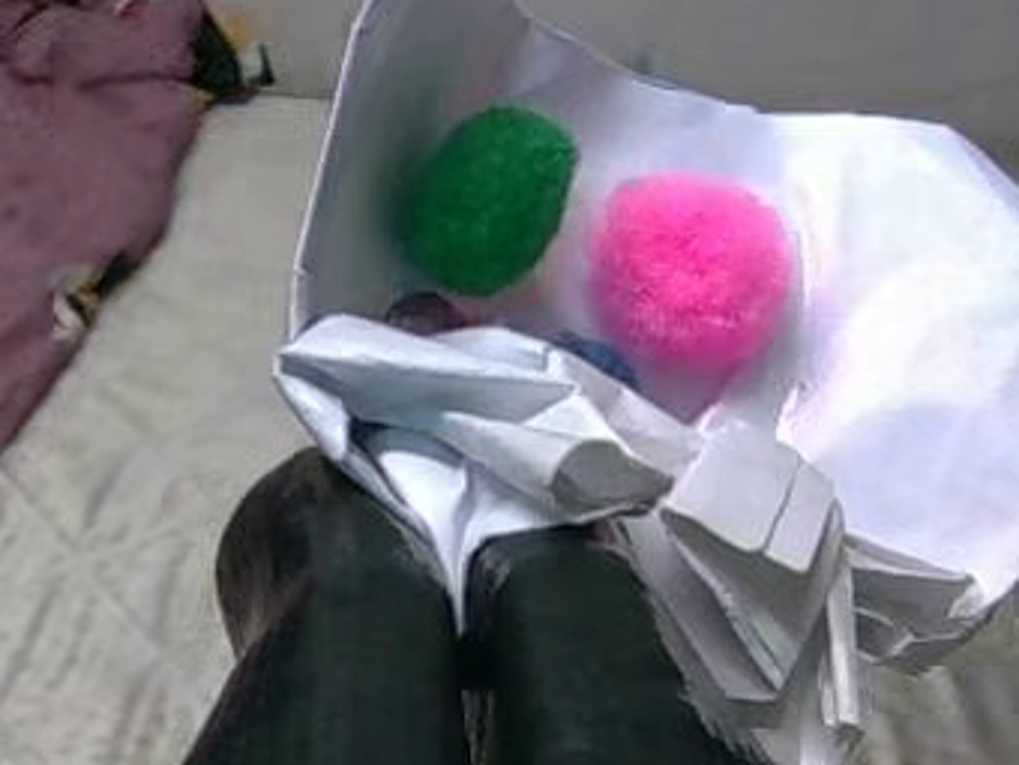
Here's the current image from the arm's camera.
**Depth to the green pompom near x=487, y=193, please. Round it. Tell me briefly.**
12 cm.

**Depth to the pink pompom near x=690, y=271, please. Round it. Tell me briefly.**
12 cm.

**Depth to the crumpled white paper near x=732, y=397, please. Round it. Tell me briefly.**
12 cm.

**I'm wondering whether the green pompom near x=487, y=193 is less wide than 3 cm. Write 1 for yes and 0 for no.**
1

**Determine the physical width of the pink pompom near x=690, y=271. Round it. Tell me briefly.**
Best guess: 2 cm.

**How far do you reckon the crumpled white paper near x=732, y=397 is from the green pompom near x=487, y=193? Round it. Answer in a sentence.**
I'd say 3 cm.

